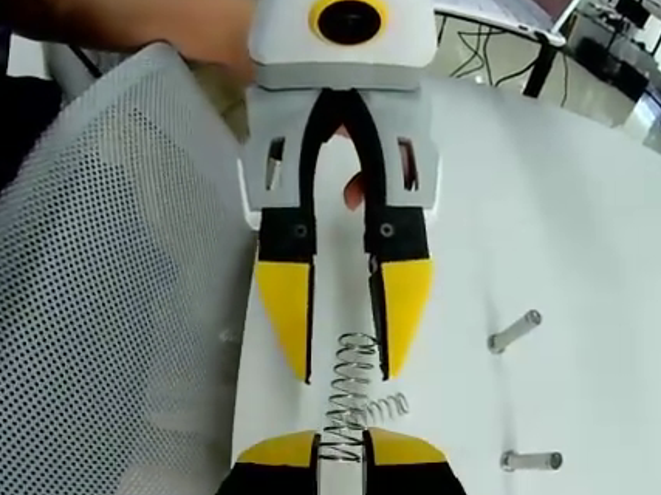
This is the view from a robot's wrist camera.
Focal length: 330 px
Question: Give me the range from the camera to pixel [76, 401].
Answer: The distance between the lens and pixel [76, 401] is 128 mm.

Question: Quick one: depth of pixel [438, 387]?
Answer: In camera coordinates, pixel [438, 387] has a depth of 207 mm.

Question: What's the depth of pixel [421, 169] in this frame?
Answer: The distance from the camera to pixel [421, 169] comes out to 131 mm.

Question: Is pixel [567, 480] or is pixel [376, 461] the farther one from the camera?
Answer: Checking pixel [567, 480] against pixel [376, 461], the farther from the camera turns out to be pixel [567, 480].

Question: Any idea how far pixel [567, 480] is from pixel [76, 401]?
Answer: Taking depth into account, pixel [567, 480] and pixel [76, 401] are 350 mm apart.

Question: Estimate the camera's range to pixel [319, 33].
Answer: The image puts pixel [319, 33] at a depth of 101 mm.

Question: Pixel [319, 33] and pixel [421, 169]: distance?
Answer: The segment joining pixel [319, 33] and pixel [421, 169] has a length of 68 mm.

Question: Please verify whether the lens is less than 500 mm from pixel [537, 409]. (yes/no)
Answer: yes

